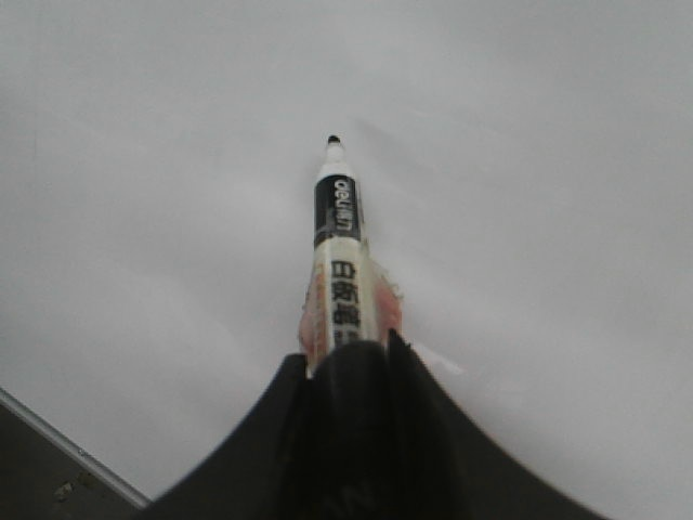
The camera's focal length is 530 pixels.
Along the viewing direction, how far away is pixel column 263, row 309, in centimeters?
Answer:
Approx. 28.1 centimeters
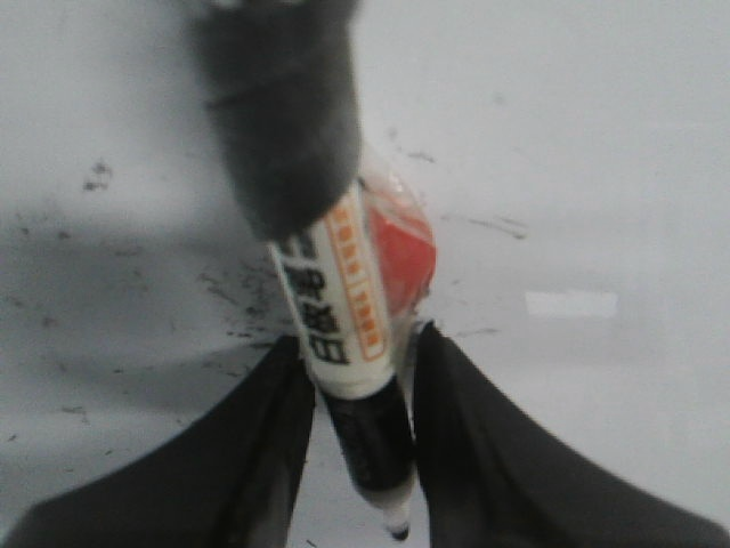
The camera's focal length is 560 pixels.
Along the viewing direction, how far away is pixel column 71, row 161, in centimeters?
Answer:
Approx. 10.1 centimeters
